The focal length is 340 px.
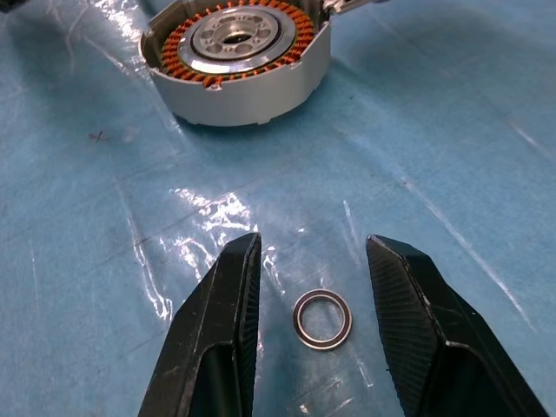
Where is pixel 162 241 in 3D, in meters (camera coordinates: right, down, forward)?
(-0.047, 0.012, 0.142)

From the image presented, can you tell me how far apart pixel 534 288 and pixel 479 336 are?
75 millimetres

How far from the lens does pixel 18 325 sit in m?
0.130

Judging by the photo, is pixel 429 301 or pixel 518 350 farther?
pixel 518 350

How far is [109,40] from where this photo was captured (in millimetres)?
231

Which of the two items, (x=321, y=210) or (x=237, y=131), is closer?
(x=321, y=210)

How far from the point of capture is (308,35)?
16.0 centimetres

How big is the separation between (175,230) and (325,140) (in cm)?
8.0

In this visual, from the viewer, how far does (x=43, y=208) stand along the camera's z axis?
0.526ft

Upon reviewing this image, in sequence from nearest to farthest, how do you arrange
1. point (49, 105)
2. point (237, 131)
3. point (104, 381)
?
point (104, 381) → point (237, 131) → point (49, 105)

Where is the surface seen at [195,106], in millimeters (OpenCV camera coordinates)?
(-35, -47, 153)

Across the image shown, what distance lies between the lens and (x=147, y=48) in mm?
166

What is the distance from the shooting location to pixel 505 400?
0.177 ft

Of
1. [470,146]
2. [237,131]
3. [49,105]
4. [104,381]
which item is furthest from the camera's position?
[49,105]

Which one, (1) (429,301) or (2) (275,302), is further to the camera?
(2) (275,302)

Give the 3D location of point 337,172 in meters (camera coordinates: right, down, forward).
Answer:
(0.028, -0.017, 0.150)

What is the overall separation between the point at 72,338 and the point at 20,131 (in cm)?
13.4

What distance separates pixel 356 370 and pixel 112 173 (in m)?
0.139

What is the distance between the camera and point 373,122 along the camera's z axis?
0.538 feet

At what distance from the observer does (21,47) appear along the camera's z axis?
9.50 inches

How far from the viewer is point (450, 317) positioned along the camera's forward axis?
0.210 ft

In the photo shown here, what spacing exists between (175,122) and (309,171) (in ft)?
0.258

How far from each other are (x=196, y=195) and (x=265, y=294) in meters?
0.056
